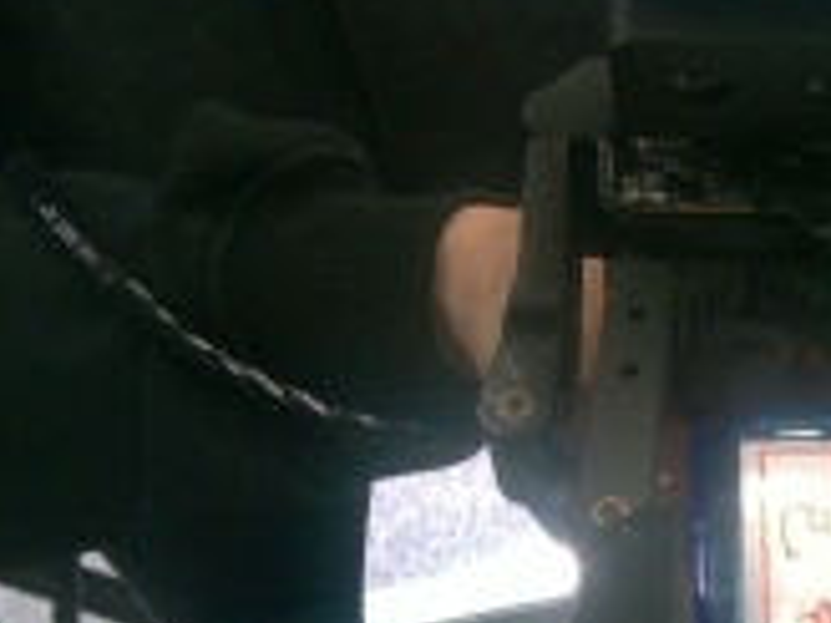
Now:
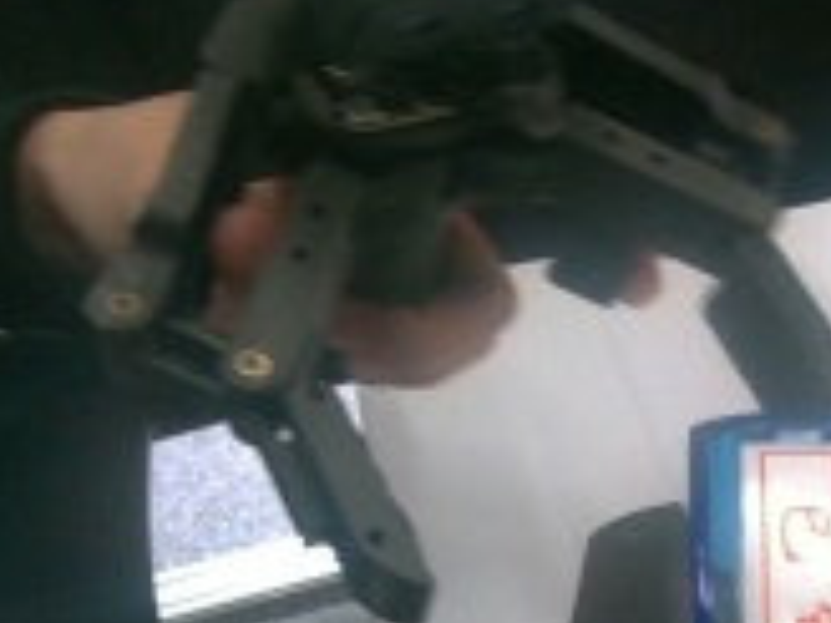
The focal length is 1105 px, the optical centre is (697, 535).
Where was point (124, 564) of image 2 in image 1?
[335, 596]
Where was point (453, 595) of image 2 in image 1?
out of view
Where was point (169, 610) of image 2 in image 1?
out of view
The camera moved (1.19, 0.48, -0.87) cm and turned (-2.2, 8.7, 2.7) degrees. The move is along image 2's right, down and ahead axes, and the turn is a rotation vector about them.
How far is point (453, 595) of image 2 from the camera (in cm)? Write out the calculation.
Same point in image 1: out of view, so can't triangulate
Depth by eye: about 36.6 cm
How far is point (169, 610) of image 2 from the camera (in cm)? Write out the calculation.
Same point in image 1: out of view, so can't triangulate
Depth by eye: about 135.4 cm
